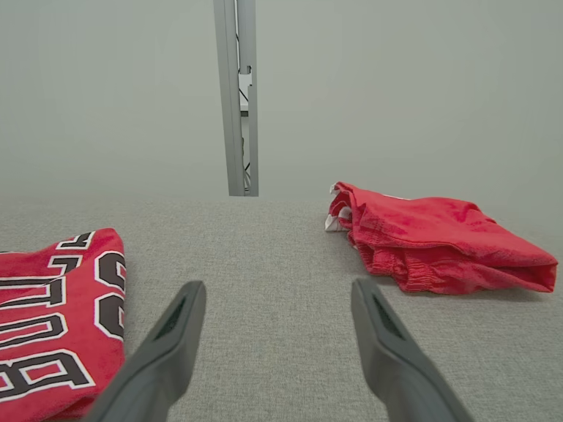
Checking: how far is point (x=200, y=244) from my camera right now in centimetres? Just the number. 35.6
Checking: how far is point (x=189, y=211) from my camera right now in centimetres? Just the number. 44.8
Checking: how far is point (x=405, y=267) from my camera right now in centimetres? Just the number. 29.1
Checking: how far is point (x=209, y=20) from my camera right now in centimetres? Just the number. 69.8
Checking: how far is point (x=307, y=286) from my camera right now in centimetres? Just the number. 29.7
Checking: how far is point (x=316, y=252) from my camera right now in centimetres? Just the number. 35.0
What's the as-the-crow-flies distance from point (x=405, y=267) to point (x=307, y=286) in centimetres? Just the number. 8.0
